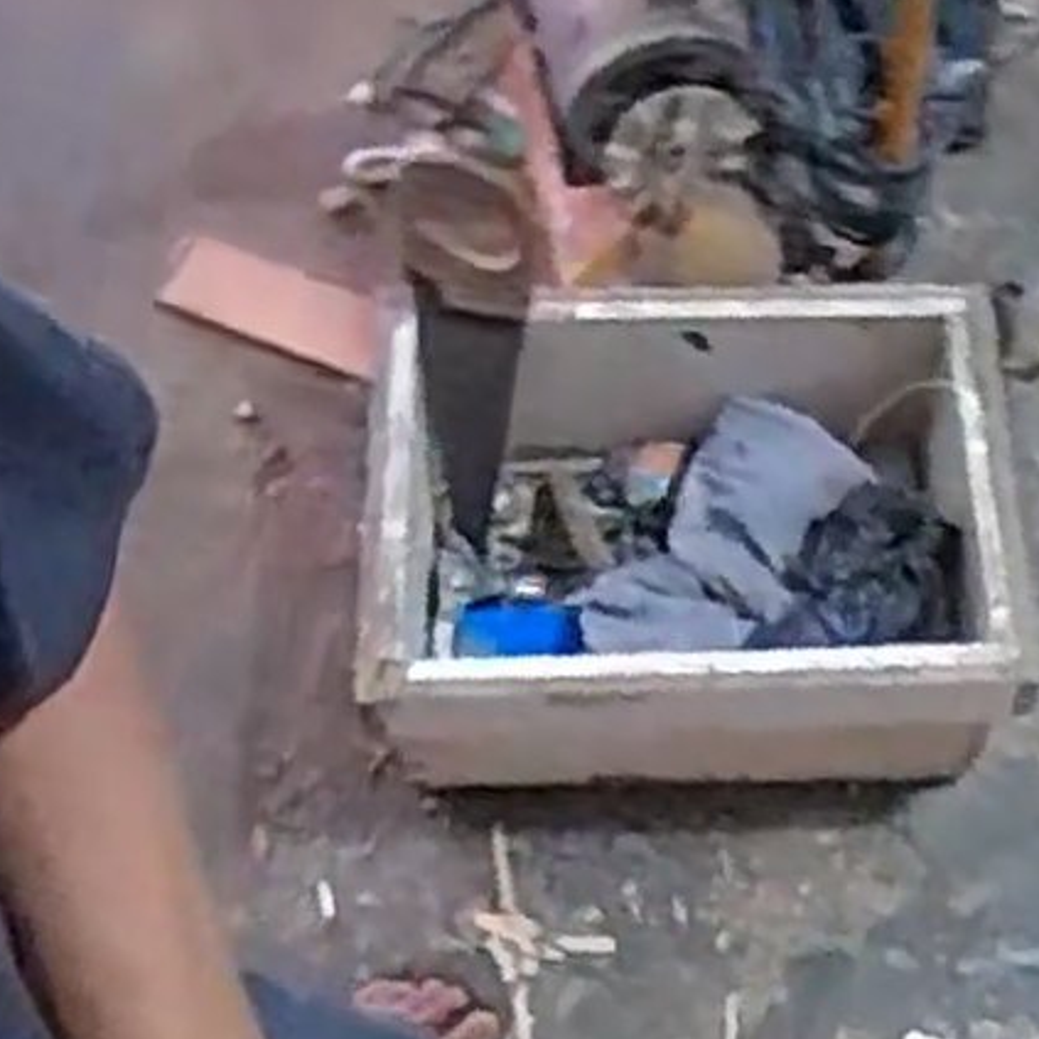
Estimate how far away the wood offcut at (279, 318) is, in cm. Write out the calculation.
Edge pixels: (172, 265), (377, 345)
Physical size ≈ 22.2 cm
Size in the image = sqrt((377 - 172)^2 + (345 - 265)^2) = 220 px
Focal length ≈ 1750 px
Depth = focal length * physical size / size in the image = 1750 * 22.2 / 220 = 176.6 cm
